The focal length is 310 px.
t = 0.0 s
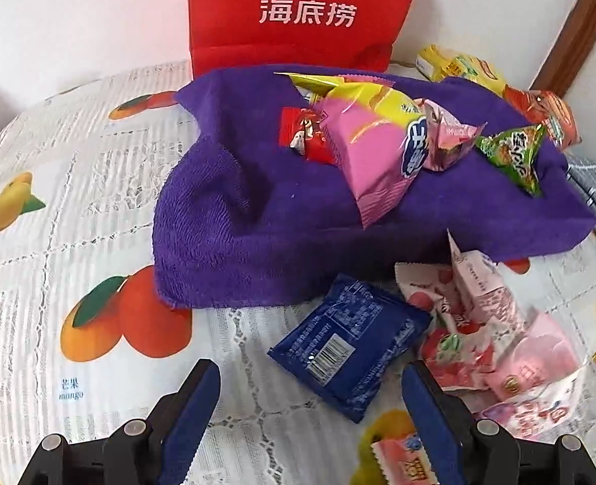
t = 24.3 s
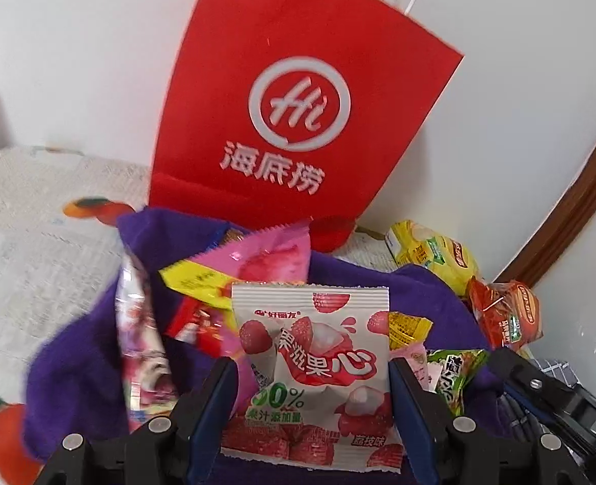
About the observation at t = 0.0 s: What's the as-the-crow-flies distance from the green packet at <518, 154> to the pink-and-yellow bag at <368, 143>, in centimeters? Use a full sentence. From the green packet at <518, 154> to the pink-and-yellow bag at <368, 143> it is 19.4 cm.
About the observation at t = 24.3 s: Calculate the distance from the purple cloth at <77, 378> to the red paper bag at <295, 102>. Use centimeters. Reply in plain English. Straight-line distance, the purple cloth at <77, 378> to the red paper bag at <295, 102>: 24.8 cm.
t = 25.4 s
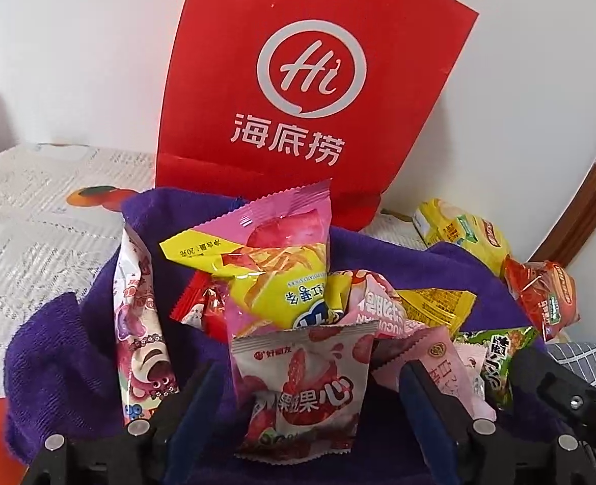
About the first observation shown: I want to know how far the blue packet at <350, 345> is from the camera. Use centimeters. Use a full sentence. The distance from the camera to the blue packet at <350, 345> comes out to 13.5 cm.
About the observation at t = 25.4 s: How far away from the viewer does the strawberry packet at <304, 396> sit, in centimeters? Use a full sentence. Looking through the camera, the strawberry packet at <304, 396> is about 12.7 cm away.
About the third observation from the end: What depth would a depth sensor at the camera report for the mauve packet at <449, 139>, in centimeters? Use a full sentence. From where the picture was taken, the mauve packet at <449, 139> is about 18.5 cm away.
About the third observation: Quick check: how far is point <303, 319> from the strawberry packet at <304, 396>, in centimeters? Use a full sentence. The straight-line distance between point <303, 319> and the strawberry packet at <304, 396> is 3.5 cm.
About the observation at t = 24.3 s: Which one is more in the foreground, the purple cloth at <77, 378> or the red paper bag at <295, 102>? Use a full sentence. Measured from the camera, the closer of the purple cloth at <77, 378> and the red paper bag at <295, 102> is the purple cloth.
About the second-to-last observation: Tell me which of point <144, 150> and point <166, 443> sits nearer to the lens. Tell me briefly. Depth-wise, of point <144, 150> and point <166, 443>, the nearer is point <166, 443>.
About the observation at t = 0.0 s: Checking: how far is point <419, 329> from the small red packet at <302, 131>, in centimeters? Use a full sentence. A string stretched from point <419, 329> to the small red packet at <302, 131> would measure 15.1 cm.
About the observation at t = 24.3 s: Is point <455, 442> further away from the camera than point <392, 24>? Nope
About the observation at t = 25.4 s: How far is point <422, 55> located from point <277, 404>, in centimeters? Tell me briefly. distance from point <422, 55> to point <277, 404> is roughly 26.8 cm
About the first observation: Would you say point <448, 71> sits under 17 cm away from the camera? Nope
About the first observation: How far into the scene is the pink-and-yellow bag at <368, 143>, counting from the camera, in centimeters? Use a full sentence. Judging by eye, the pink-and-yellow bag at <368, 143> is 14.9 cm from the camera.
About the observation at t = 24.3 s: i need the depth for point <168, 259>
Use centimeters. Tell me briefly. Along the camera's viewing axis, point <168, 259> is 24.4 cm out.
